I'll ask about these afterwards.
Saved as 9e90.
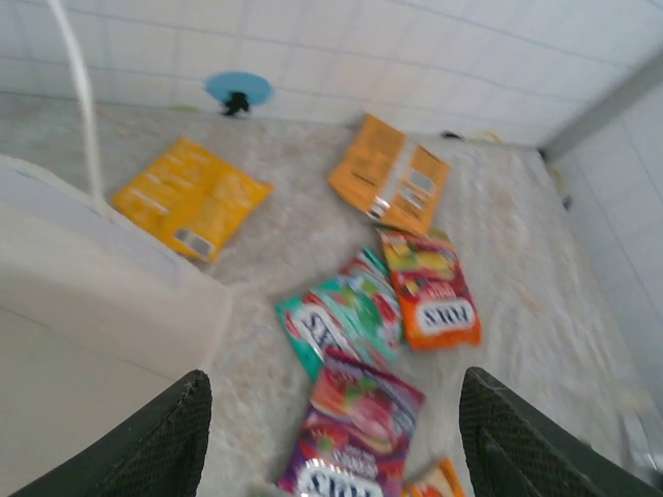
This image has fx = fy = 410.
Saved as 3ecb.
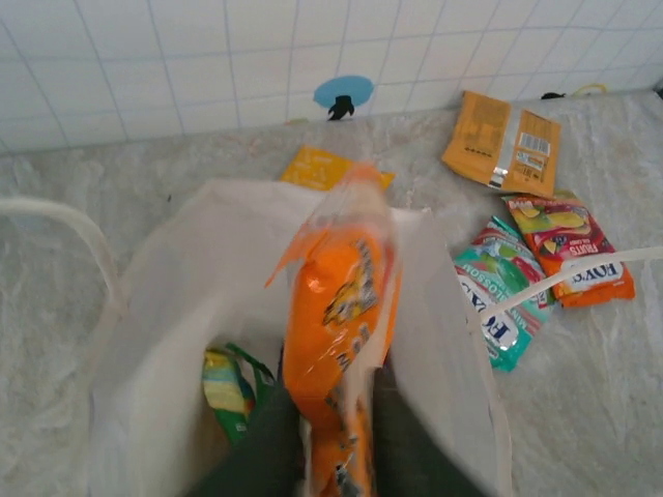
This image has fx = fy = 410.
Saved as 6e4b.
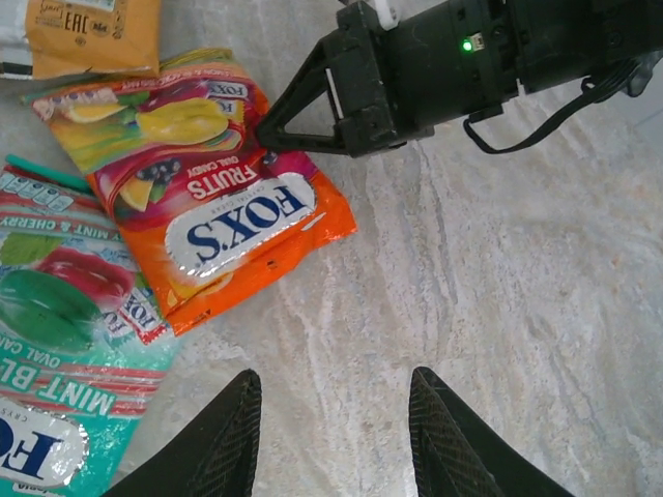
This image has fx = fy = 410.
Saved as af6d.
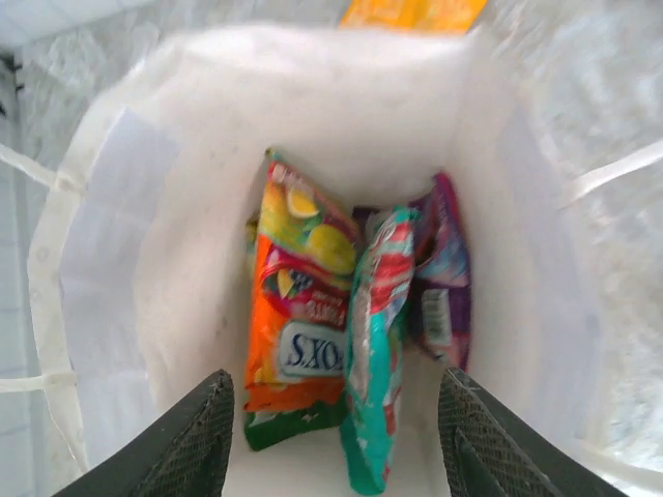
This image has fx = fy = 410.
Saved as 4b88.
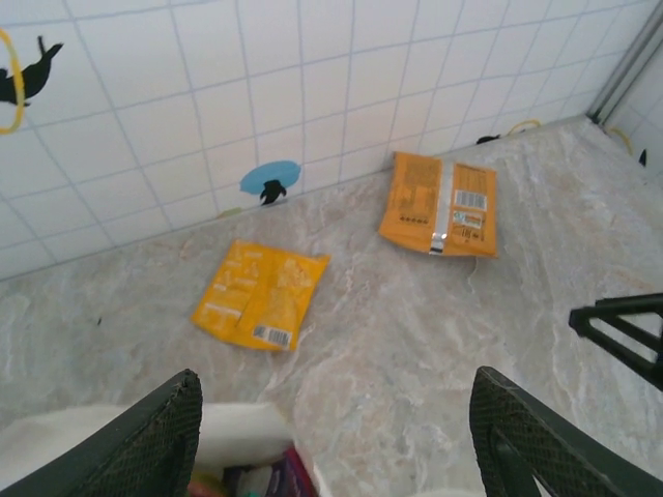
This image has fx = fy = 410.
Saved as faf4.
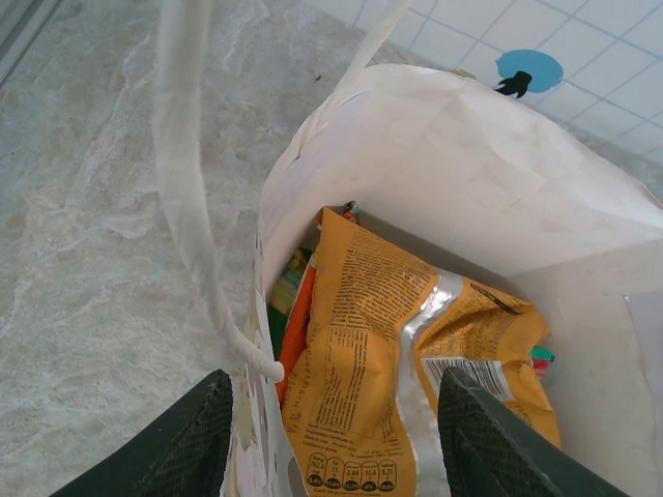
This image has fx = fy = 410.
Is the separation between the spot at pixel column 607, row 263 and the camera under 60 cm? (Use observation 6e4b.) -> yes
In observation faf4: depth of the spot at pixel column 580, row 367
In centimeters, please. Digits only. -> 22.2
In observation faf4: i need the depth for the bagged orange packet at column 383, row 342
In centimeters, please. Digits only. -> 19.9
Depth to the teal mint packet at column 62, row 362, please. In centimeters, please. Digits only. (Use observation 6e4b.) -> 19.2
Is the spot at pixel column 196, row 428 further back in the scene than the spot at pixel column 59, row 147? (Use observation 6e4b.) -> no
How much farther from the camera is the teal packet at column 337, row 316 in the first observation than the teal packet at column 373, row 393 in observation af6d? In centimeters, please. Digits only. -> 23.6
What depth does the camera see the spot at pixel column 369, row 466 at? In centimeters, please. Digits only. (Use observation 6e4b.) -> 24.1
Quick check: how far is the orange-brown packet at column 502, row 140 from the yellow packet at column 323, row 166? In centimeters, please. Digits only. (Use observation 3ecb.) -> 26.2
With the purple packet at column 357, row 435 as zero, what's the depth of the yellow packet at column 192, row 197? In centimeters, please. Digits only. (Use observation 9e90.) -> 6.9
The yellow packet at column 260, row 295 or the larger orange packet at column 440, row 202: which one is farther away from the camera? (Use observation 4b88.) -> larger orange packet
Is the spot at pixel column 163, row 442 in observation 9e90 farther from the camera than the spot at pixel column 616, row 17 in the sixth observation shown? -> no
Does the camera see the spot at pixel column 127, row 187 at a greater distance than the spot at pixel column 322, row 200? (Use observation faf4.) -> yes
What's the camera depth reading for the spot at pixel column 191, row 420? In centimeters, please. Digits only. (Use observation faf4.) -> 7.0
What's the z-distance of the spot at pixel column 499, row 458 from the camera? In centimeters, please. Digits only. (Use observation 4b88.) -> 8.1
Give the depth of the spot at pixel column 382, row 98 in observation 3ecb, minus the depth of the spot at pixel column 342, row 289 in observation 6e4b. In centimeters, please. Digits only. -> 34.9
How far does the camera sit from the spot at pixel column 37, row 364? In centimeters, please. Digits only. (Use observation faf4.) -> 30.2
